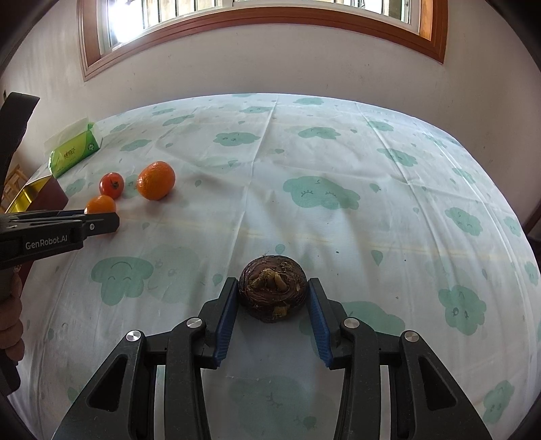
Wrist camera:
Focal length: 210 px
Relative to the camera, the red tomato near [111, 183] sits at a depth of 175 mm.
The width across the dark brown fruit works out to 37 mm.
